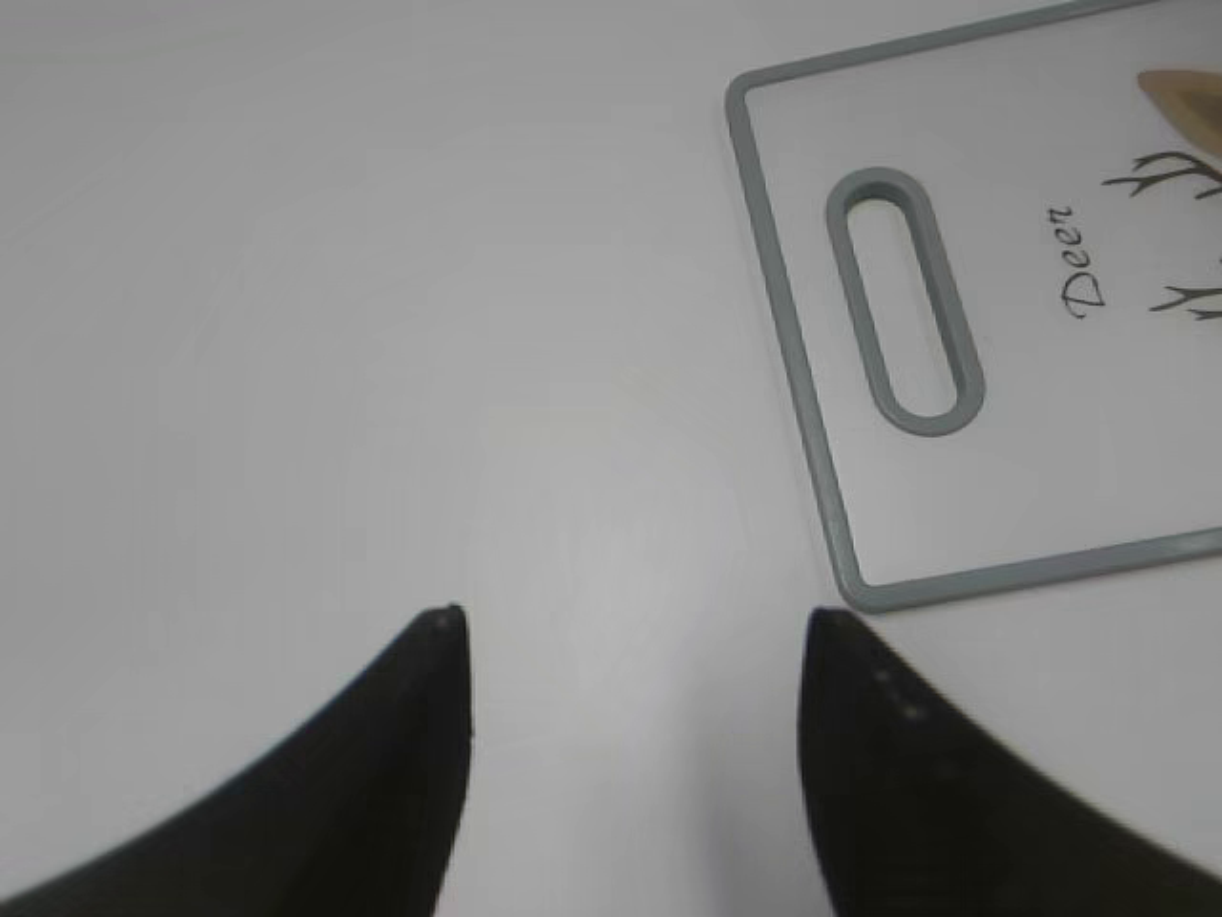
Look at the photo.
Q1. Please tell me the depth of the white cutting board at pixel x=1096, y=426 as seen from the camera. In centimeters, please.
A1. 33 centimeters

